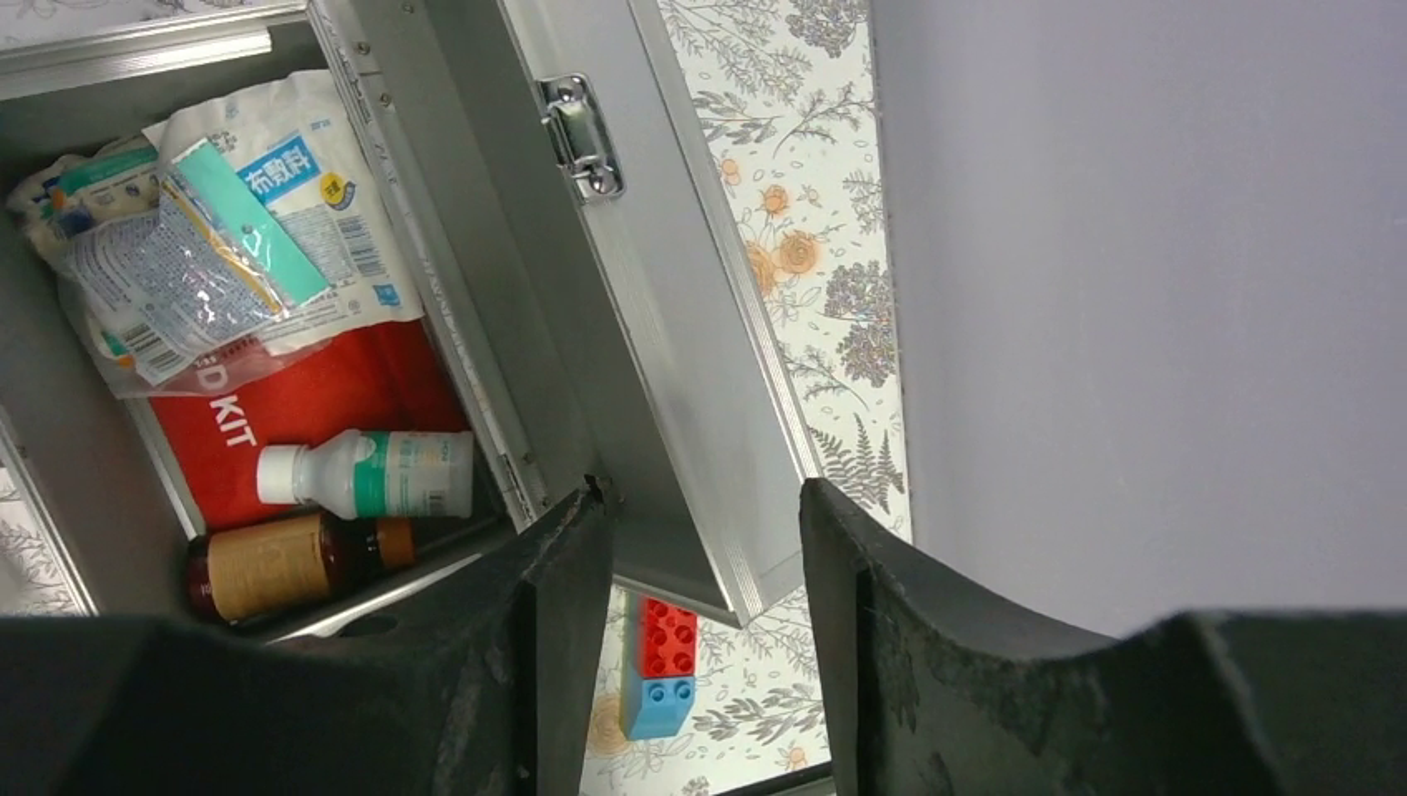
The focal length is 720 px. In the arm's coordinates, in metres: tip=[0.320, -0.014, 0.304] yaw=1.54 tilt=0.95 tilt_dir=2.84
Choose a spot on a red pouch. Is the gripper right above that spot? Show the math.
Red pouch: pixel (369, 385)
Going straight down, the gripper lands at: (655, 480)
Error right in the picture ≈ -0.090 m
Error up in the picture ≈ 0.035 m
Picture right, in the arm's axes = (cos(yaw), sin(yaw)) = (cos(1.54), sin(1.54)) = (0.031, 1.000)
Picture up, in the arm's axes = (-sin(yaw), cos(yaw)) = (-1.000, 0.031)
Move = error right * picture right + error up * picture up = -0.090 * (0.031, 1.000) + 0.035 * (-1.000, 0.031) = (-0.038, -0.089) m
Target = tip + move = (0.320, -0.014) + (-0.038, -0.089) = (0.282, -0.103) m
Length of the move = sqrt((-0.038)^2 + (-0.089)^2) = 0.097 m
Lined up (within 0.02 m)? 0.097 >= 0.02, so no
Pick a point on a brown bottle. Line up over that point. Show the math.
Brown bottle: pixel (291, 563)
Going straight down, the gripper lands at: (655, 480)
Error right in the picture ≈ -0.122 m
Error up in the picture ≈ -0.053 m
Picture right, in the arm's axes = (cos(yaw), sin(yaw)) = (cos(1.54), sin(1.54)) = (0.031, 1.000)
Picture up, in the arm's axes = (-sin(yaw), cos(yaw)) = (-1.000, 0.031)
Move = error right * picture right + error up * picture up = -0.122 * (0.031, 1.000) + (-0.053) * (-1.000, 0.031) = (0.049, -0.124) m
Target = tip + move = (0.320, -0.014) + (0.049, -0.124) = (0.369, -0.138) m
Length of the move = sqrt(0.049^2 + (-0.124)^2) = 0.133 m
Lined up to begin with (within 0.02 m)? 0.133 >= 0.02, so no
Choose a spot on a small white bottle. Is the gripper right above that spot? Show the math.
Small white bottle: pixel (379, 473)
Going straight down, the gripper lands at: (655, 480)
Error right in the picture ≈ -0.083 m
Error up in the picture ≈ -0.010 m
Picture right, in the arm's axes = (cos(yaw), sin(yaw)) = (cos(1.54), sin(1.54)) = (0.031, 1.000)
Picture up, in the arm's axes = (-sin(yaw), cos(yaw)) = (-1.000, 0.031)
Move = error right * picture right + error up * picture up = -0.083 * (0.031, 1.000) + (-0.010) * (-1.000, 0.031) = (0.007, -0.083) m
Target = tip + move = (0.320, -0.014) + (0.007, -0.083) = (0.327, -0.097) m
Length of the move = sqrt(0.007^2 + (-0.083)^2) = 0.083 m
Lined up (within 0.02 m)? 0.083 >= 0.02, so no
